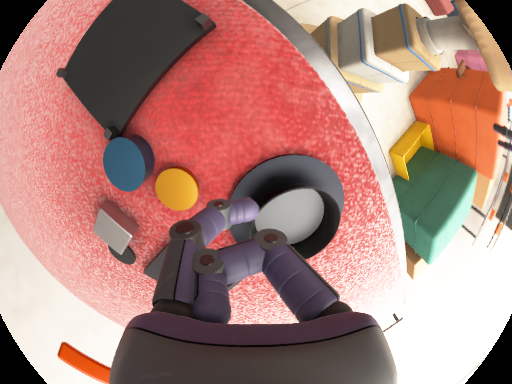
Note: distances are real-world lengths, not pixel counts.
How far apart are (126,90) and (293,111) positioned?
265 millimetres

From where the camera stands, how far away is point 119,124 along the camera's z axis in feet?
0.645

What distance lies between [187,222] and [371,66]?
70.4 centimetres

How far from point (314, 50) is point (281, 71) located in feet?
0.266

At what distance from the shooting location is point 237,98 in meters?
0.222

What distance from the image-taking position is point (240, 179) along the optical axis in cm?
27.5

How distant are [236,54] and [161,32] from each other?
0.125 meters

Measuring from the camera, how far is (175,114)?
22.0cm

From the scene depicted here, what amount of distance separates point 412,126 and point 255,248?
77.95 inches

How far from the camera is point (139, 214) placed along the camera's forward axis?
285 mm

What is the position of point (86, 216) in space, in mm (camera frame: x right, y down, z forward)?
(-420, 61, 271)

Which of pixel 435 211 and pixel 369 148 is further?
pixel 435 211

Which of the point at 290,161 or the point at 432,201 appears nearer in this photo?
the point at 290,161

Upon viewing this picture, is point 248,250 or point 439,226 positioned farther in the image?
point 439,226

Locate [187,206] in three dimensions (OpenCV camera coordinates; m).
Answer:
(-0.116, 0.024, 0.272)

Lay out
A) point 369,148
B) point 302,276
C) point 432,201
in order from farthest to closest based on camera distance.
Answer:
point 432,201
point 369,148
point 302,276

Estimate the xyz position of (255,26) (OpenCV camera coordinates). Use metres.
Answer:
(-0.001, -0.248, 0.171)

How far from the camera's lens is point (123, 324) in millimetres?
590

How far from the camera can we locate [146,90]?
183 mm

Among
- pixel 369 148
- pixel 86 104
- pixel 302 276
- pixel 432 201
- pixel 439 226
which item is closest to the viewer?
pixel 302 276

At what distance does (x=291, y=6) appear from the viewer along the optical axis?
2.202ft

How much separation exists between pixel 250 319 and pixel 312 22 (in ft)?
5.767

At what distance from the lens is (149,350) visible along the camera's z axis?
0.85 inches
